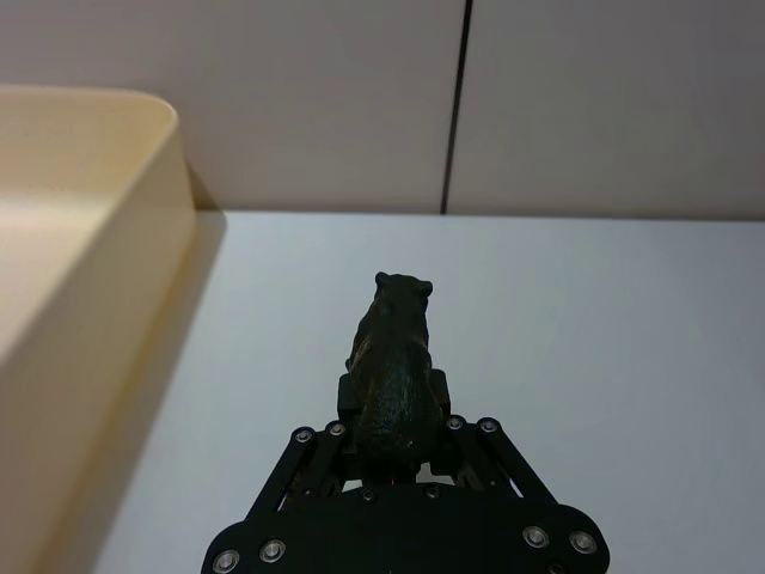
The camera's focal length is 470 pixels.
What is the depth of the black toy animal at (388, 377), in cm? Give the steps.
True size ≈ 2.6 cm
Edge pixels: (352, 380), (429, 374)
Size in pixels = √((429 - 352)² + (380 - 374)²) = 77 px
Distance from the camera = focal length × true size / size in pixels = 470 × 2.6 / 77 = 15.9 cm
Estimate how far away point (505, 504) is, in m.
0.11
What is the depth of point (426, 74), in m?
0.28
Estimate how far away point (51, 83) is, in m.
0.28
